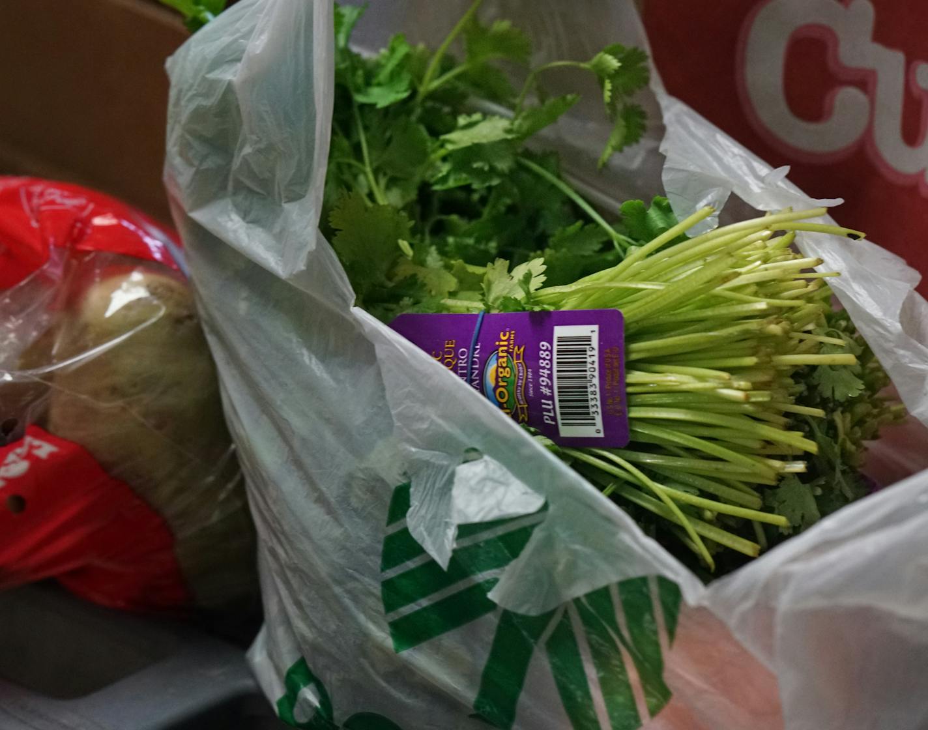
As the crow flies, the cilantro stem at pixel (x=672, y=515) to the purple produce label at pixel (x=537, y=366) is 0.06 m.
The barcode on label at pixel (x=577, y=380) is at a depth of 0.41 m.
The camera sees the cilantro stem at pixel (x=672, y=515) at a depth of 0.41 m.
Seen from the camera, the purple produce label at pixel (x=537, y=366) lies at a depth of 0.42 m.
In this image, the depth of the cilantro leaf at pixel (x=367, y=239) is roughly 0.47 m.
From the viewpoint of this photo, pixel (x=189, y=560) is 0.56 m away.
